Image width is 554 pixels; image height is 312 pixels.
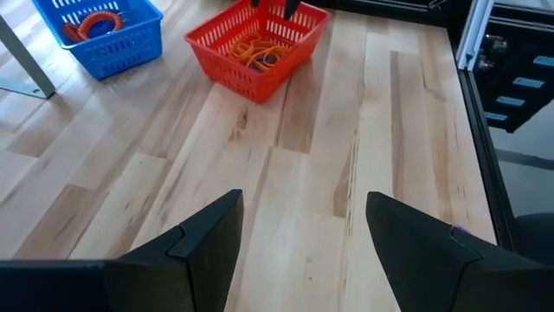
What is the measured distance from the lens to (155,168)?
281mm

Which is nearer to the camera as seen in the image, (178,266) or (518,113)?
(178,266)

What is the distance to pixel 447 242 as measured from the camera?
66 millimetres

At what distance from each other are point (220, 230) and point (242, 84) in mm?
267

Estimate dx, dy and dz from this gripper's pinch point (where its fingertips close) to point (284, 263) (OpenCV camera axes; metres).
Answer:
(-0.005, 0.069, 0.125)

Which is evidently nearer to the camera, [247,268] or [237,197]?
[237,197]

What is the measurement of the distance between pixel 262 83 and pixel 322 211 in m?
0.15

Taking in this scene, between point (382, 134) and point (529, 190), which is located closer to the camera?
point (382, 134)

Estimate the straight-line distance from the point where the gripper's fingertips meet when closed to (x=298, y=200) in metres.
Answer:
0.16

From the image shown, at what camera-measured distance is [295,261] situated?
0.24 meters

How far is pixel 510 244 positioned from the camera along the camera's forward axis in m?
0.25

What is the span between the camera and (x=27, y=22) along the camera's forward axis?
408mm

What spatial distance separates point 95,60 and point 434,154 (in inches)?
15.75

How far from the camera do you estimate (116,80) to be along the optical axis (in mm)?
350

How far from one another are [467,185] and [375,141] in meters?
0.10

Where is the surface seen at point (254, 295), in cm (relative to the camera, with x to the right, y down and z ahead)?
(-1.9, 10.7, 22.0)

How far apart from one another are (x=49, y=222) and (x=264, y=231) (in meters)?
0.19

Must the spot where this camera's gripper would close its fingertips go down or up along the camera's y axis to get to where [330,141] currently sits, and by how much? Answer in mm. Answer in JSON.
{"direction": "up", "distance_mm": 38}

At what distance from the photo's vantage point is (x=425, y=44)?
1.407ft

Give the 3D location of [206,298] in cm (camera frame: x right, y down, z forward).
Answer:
(-1.8, 3.5, 6.9)

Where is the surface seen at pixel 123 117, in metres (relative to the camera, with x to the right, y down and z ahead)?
(-0.176, -0.047, 0.317)

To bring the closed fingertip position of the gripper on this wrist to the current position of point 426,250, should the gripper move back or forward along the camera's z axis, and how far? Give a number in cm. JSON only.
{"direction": "back", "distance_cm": 4.0}

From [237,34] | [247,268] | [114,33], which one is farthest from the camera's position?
[237,34]

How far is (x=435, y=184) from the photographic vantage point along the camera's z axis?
0.28 meters

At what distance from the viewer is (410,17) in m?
0.46

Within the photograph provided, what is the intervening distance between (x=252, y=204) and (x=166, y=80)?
0.676 ft

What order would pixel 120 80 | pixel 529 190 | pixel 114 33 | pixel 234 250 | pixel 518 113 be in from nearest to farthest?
pixel 234 250 < pixel 114 33 < pixel 120 80 < pixel 518 113 < pixel 529 190
